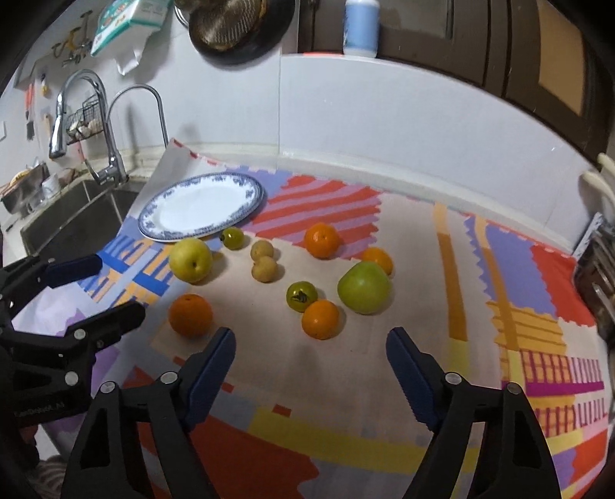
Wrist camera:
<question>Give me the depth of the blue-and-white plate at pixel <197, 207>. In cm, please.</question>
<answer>That's 36.0cm.</answer>
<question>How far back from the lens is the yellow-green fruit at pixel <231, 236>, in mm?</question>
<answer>Its depth is about 275mm.</answer>
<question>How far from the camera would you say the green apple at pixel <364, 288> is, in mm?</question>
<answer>Roughly 203mm.</answer>
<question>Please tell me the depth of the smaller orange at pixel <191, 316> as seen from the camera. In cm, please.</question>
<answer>18.0cm, roughly.</answer>
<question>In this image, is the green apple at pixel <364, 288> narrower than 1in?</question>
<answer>no</answer>
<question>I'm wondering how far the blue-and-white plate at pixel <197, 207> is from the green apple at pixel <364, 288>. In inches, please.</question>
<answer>roughly 12.2in</answer>
